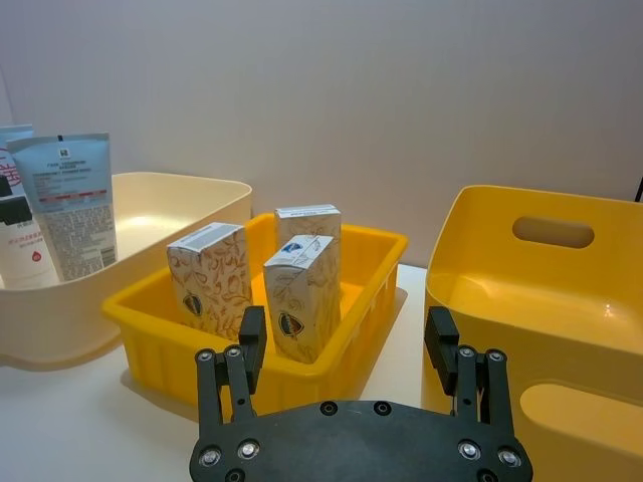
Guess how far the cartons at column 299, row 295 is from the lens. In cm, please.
27.9 centimetres
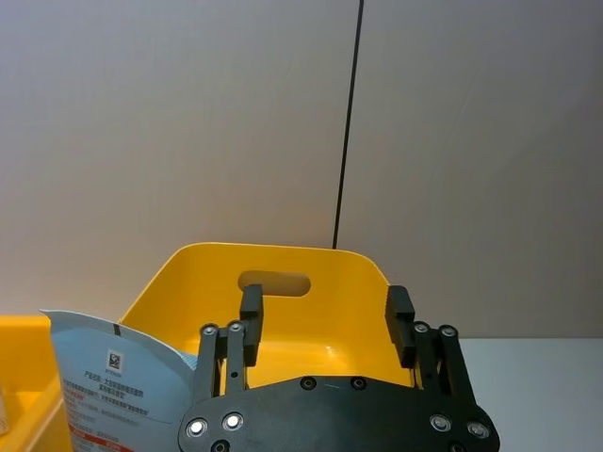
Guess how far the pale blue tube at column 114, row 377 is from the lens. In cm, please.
14.2 centimetres
